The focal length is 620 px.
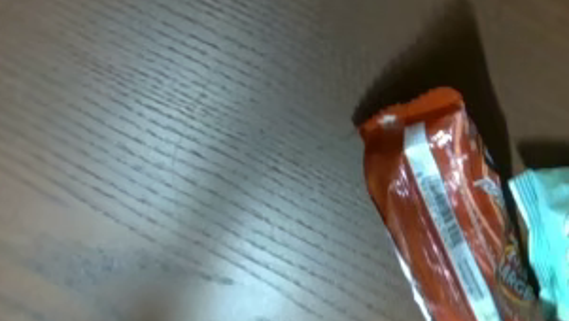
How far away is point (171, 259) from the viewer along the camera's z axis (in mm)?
296

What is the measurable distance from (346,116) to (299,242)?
0.065m

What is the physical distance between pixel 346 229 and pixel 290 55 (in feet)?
0.273

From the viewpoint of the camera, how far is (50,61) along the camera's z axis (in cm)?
26.1

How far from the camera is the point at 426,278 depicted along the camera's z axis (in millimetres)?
248

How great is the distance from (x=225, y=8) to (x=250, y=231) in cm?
10.1

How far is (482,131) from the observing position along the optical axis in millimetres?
255

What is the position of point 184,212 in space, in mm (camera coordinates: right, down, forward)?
(-47, 25, 285)

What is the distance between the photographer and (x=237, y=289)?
0.300 m

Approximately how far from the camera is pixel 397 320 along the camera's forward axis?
11.75 inches

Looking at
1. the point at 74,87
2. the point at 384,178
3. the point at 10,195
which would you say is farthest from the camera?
the point at 10,195

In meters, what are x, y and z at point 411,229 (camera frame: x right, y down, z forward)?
(0.050, 0.028, 0.243)

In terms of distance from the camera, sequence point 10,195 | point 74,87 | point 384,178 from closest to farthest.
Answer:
1. point 384,178
2. point 74,87
3. point 10,195

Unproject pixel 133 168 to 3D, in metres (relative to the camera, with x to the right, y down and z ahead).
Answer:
(-0.069, 0.004, 0.278)

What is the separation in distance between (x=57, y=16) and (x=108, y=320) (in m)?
0.157

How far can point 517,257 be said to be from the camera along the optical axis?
0.262 meters

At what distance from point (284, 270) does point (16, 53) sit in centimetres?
15.4

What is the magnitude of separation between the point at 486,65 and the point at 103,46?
6.09 inches

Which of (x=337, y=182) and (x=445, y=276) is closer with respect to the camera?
(x=445, y=276)

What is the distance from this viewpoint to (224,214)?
283mm

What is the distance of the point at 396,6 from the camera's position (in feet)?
0.782

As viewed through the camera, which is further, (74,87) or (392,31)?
(74,87)
